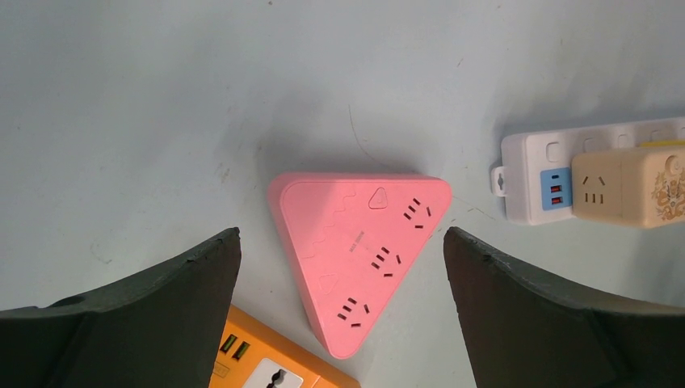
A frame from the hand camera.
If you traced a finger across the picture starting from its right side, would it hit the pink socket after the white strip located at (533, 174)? yes
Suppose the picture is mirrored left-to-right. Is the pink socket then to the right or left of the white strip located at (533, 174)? right
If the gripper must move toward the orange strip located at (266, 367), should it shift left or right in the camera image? left
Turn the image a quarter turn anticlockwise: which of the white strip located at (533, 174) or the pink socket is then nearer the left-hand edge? the white strip
